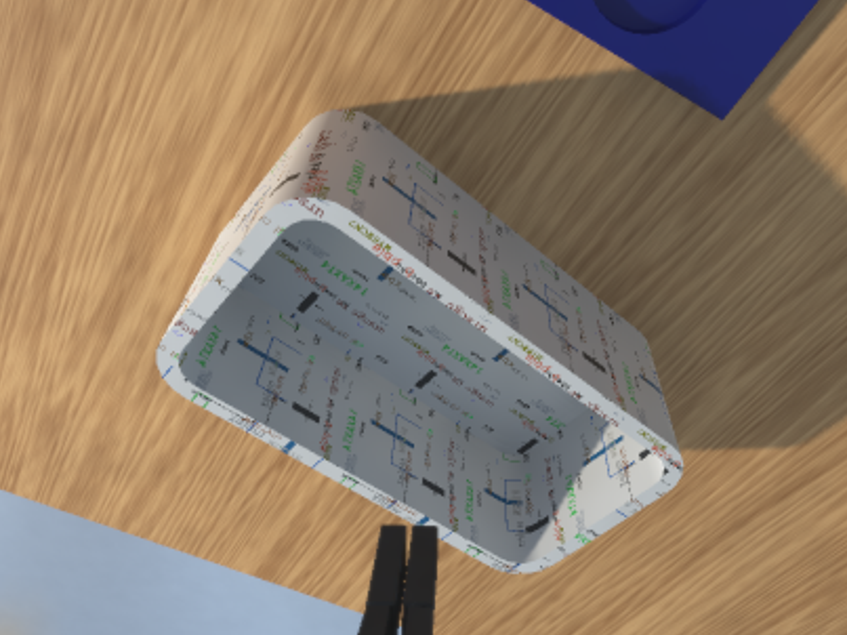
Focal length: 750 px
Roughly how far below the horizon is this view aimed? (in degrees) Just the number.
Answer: 53
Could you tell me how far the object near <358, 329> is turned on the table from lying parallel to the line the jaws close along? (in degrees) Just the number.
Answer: 40
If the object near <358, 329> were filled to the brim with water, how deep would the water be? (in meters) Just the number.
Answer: 0.065
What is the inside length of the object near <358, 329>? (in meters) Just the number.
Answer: 0.176
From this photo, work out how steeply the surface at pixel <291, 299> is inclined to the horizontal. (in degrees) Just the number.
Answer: 0
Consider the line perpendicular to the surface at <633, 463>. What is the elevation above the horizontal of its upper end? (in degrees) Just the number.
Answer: 0
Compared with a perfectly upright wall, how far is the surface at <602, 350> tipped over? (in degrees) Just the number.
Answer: 0
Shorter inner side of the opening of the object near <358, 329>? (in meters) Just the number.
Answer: 0.088
